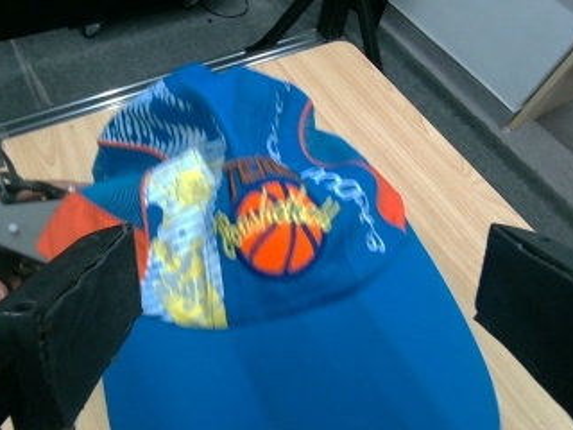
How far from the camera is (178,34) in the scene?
60.05 inches

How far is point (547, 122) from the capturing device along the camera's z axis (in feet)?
4.968

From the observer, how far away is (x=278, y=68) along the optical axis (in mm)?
571

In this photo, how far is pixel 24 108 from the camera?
49.06 inches

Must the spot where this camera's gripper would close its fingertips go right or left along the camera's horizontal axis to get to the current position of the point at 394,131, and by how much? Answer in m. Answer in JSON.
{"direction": "right", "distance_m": 0.143}

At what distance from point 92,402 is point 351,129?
42.6cm

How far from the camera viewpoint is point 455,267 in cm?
44.0

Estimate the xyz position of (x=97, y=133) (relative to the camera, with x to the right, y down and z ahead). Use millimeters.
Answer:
(-232, -100, 468)

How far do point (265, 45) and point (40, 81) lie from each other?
820 mm

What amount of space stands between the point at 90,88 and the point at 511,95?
1483mm

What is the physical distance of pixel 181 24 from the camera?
1.562m

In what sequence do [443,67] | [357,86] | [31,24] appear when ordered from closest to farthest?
[357,86]
[31,24]
[443,67]

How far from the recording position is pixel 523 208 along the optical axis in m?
1.297

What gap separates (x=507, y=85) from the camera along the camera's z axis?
1.390m

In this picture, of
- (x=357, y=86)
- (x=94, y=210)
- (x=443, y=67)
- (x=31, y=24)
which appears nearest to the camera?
(x=94, y=210)

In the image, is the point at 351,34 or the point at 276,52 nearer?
the point at 276,52

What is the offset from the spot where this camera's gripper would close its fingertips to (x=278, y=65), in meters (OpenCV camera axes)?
(-0.018, -0.230, 0.463)

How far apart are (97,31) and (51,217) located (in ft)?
4.820

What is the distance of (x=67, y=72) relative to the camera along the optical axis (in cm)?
134.5

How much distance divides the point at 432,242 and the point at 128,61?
53.48 inches

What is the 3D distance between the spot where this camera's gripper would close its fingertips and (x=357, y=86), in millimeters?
511

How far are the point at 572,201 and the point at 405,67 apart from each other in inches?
30.67

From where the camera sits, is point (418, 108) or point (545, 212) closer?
point (545, 212)

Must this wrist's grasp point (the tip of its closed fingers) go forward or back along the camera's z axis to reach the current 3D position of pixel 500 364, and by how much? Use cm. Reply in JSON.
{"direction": "forward", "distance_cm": 27.9}

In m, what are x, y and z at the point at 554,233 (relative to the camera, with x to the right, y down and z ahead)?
(0.853, 0.060, 1.259)

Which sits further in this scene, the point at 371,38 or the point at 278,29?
the point at 278,29

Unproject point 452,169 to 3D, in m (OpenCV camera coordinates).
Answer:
(0.218, -0.060, 0.518)
